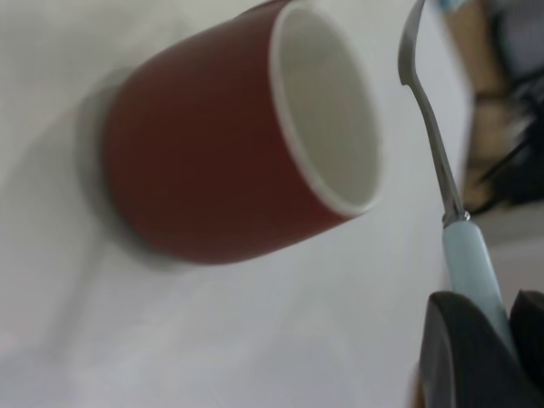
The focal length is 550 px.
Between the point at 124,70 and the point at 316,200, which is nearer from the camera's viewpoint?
the point at 316,200

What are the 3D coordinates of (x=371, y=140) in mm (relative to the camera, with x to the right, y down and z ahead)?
(43, -27, 239)

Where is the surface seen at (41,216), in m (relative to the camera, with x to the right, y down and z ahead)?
(-0.084, 0.005, 0.205)

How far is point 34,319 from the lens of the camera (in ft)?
0.637

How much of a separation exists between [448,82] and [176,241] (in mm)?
602

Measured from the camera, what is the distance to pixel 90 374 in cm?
20.8

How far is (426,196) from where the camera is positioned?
0.559 metres

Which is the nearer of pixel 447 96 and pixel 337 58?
pixel 337 58

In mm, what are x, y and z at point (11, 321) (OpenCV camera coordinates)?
(-87, 39, 188)

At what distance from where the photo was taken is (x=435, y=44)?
72.5 cm

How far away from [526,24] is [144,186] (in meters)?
3.542

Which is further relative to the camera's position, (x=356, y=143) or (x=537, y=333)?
(x=356, y=143)

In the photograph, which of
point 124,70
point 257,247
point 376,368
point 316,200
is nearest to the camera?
point 316,200

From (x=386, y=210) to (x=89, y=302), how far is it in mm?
307

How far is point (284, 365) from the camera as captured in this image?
30.8cm

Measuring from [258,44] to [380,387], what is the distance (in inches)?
11.44

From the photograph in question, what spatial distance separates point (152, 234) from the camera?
0.744 ft

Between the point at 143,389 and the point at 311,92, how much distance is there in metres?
0.142

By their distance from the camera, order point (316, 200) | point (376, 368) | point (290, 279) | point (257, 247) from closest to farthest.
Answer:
point (316, 200)
point (257, 247)
point (290, 279)
point (376, 368)

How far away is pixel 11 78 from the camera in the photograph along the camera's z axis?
0.207 metres

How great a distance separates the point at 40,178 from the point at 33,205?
11 millimetres

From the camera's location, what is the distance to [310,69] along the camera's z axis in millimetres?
235

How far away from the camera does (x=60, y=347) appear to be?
0.657 ft
